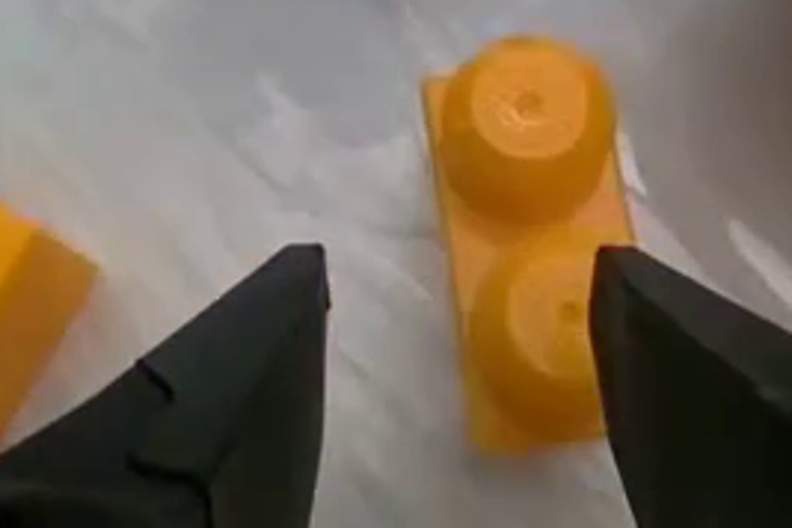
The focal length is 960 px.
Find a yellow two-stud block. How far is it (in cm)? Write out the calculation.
Pixel: (517, 232)
Edges: (509, 40), (566, 442)
Size in the image = sqrt((566 - 509)^2 + (442 - 40)^2) = 406 px
True size: about 6.3 cm
Distance from the camera = focal length * true size / size in the image = 960 * 6.3 / 406 = 14.9 cm
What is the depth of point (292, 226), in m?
0.20
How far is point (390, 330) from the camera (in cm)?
19.2
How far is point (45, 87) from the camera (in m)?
0.22
